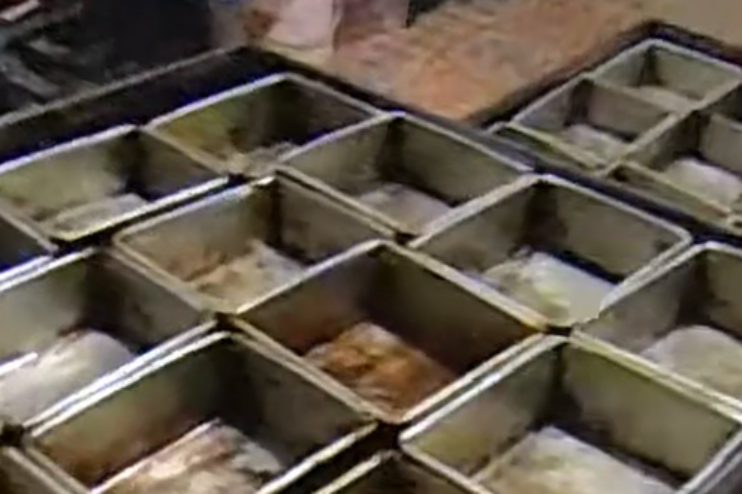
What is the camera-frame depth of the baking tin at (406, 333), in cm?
54.2
